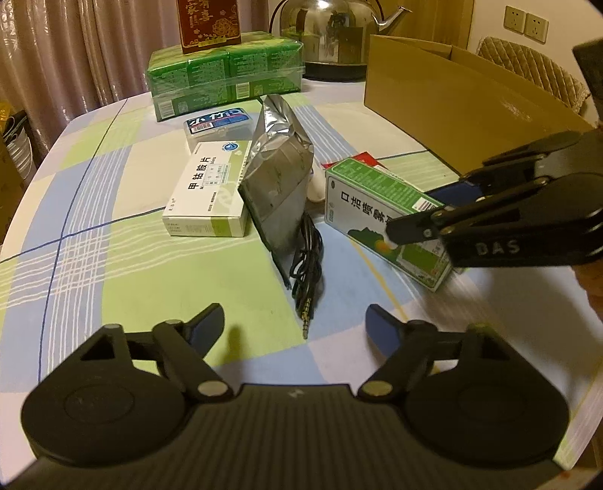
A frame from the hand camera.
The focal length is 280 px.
### What's the distance from my viewpoint to the open cardboard box at <452, 112>? A rough figure will do.
26 cm

### Let me know the depth of the white medicine box at <211, 192>. A rough figure will do.
23 cm

### From the camera, how far is the silver foil pouch at <279, 181>? A rough figure will do.
17 cm

### What's nearer the camera in this picture, the checked tablecloth at <112, 264> or pixel <447, 347>?
pixel <447, 347>

### Which one is closer up, pixel <479, 78> or pixel <224, 62>?
pixel <479, 78>

### Depth reading at pixel <405, 360>? A rough figure will do.
7 cm

### what is distance of pixel <285, 219> to the camera
A rough figure will do.
18 cm

### is pixel <237, 213> further away than 9 cm from cam
Yes or no?
yes

